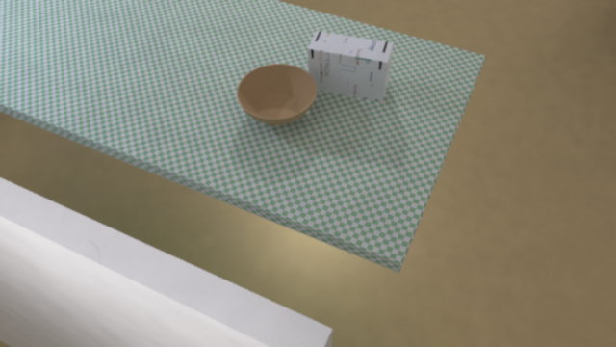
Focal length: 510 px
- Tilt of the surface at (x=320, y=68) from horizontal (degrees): 90 degrees
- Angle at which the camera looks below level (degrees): 52 degrees
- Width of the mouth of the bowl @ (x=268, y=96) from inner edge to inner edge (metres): 0.143m
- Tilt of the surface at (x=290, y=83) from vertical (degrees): 40 degrees
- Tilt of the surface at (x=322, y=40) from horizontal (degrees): 0 degrees
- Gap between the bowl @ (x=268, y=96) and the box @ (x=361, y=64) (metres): 0.011m
